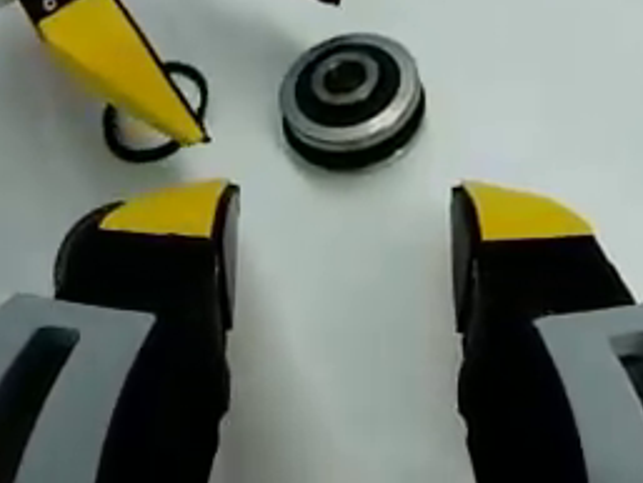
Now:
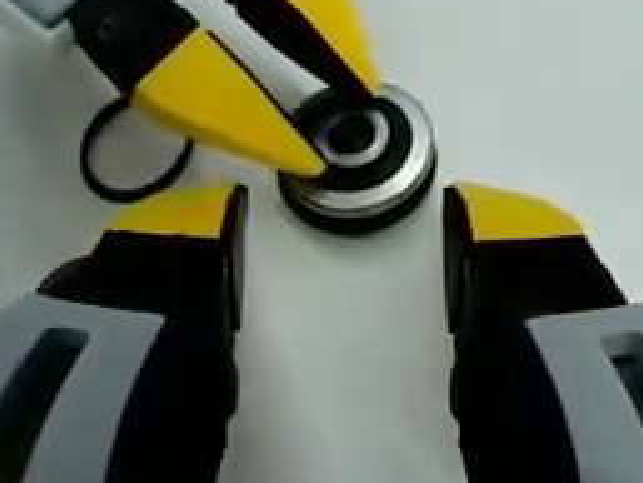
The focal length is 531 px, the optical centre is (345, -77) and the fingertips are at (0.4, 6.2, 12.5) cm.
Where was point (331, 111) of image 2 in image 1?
[327, 57]
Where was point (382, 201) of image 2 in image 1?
[372, 134]
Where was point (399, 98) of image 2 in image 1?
[388, 46]
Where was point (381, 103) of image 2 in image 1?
[371, 50]
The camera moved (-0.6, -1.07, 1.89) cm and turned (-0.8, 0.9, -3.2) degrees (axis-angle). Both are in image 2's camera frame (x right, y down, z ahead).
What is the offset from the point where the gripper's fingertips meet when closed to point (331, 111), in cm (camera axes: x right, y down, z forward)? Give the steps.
Same point in image 1: (327, 57)
Lens distortion: small
Without the rotation = (327, 57) rotated by (0.8, -0.9, 3.2) degrees = (311, 48)
Disparity in y = 48 - 111 = -63 px
Pixels from centre = 48 - (-77) = 125 px
Depth = (focal length * move down - pixels from centre * move ahead) / disparity = (531 * (-1.07) - 125 * 1.89) / (-63) = (-568.17 - 236.25) / (-63) = -804.42 / (-63) = 12.8 cm
Right of the camera ≈ -0.4 cm
Down from the camera ≈ 4.7 cm
Offset = (right, down, depth) - fingertips = (-0.4, 4.7, 12.8) - (0.4, 6.2, 12.5) = (-0.8, -1.5, 0.3) cm
Would closing now pinch that exact spot? maybe
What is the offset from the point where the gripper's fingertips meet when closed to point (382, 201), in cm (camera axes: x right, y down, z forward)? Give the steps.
Same point in image 1: (372, 134)
Lens distortion: too large to triangulate
Depth ≈ 11.5 cm
Right of the camera ≈ 0.9 cm
Down from the camera ≈ 6.7 cm
Offset = (right, down, depth) - fingertips = (0.9, 6.7, 11.5) - (0.4, 6.2, 12.5) = (0.5, 0.5, -1.0) cm
Would closing now pinch that exact spot? yes
